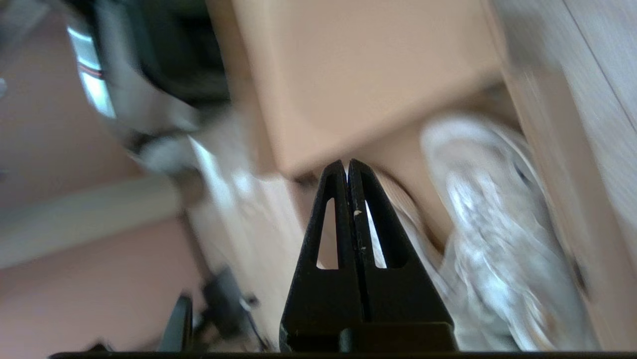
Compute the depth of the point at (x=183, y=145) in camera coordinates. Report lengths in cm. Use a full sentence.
The depth of the point at (x=183, y=145) is 121.5cm.
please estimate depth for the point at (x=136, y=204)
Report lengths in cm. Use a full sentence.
Relative to the camera, the point at (x=136, y=204) sits at a depth of 101.4cm.
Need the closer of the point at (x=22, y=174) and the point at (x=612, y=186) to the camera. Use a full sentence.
The point at (x=22, y=174) and the point at (x=612, y=186) differ in depth, and the closer of them is the point at (x=612, y=186).
